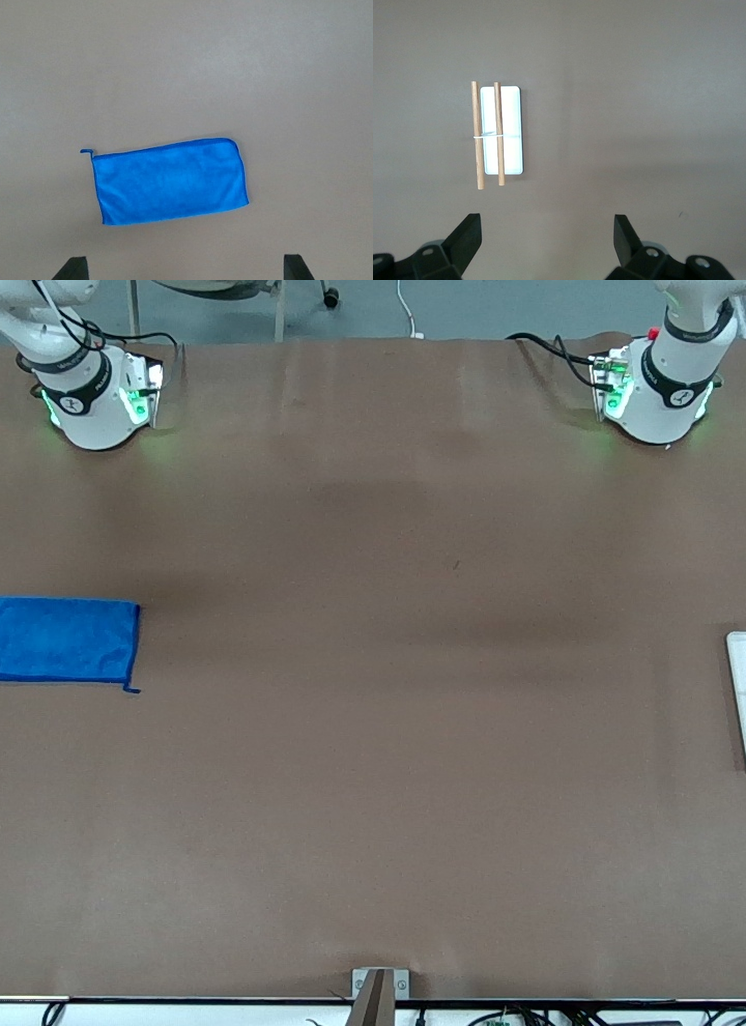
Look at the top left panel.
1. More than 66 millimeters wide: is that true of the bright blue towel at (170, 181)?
yes
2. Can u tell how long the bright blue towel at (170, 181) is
302 millimeters
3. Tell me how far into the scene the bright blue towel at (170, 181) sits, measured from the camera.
664 millimeters
